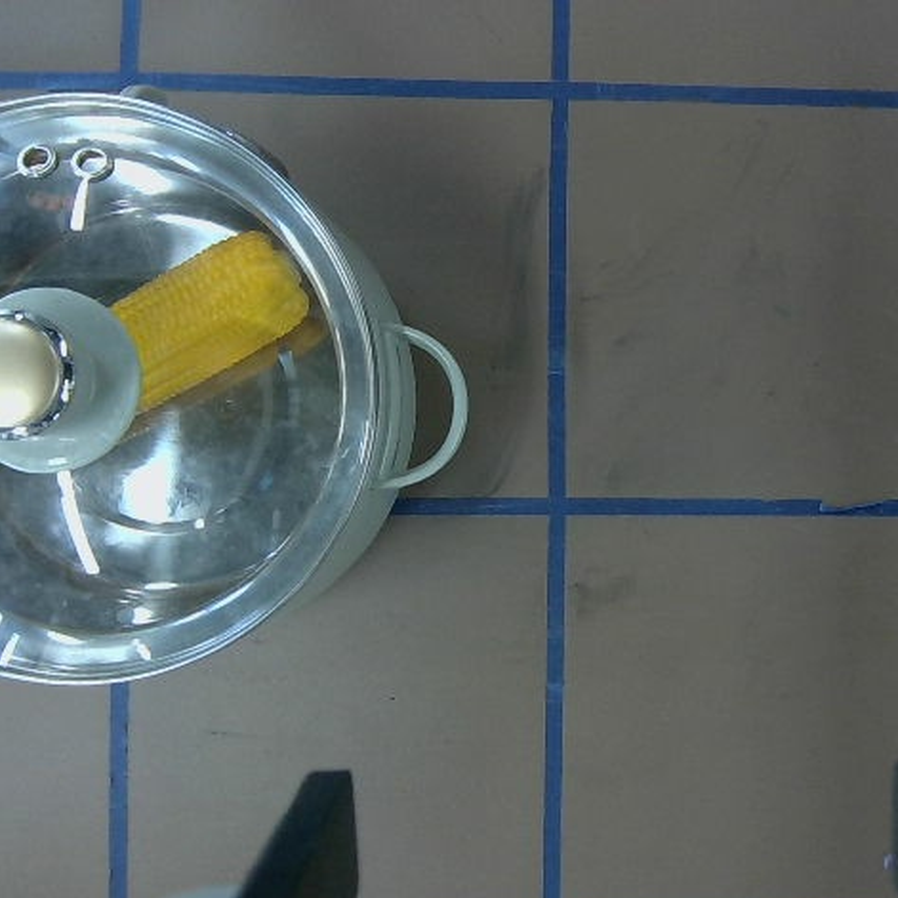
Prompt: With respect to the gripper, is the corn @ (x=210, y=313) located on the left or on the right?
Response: left

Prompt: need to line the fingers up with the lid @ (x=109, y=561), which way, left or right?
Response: left

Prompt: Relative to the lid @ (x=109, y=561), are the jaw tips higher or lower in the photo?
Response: lower

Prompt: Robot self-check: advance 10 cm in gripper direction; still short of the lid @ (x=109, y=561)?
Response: yep

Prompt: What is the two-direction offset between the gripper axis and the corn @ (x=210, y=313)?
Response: 16.9 cm left / 10.1 cm up

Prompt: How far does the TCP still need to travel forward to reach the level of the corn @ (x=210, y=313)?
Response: 25.5 cm

